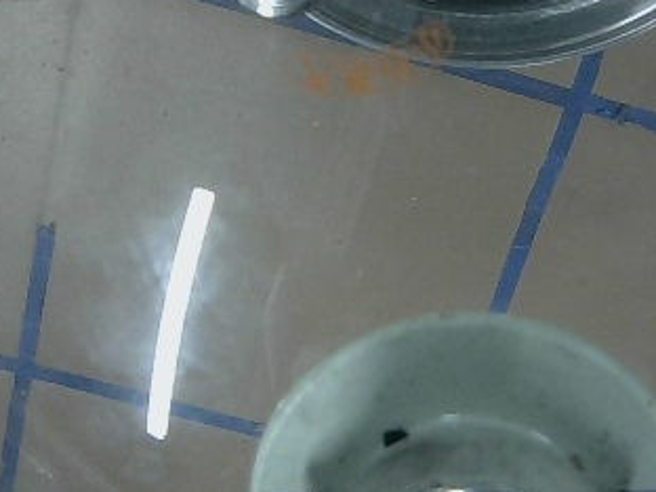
Give me the range from the camera to the point at (322, 181). (Unit: m) About 0.496 m.
Compute the depth of the point at (335, 70) in camera coordinates. (Unit: m) About 0.475 m.
I want to know how far the point at (156, 369) is from the camera. (Unit: m) About 0.539 m.
How far off is the point at (112, 312) from the point at (322, 181), in m? About 0.132 m.
Straight-line distance, the point at (156, 369) to the point at (335, 70), in m? About 0.191 m.
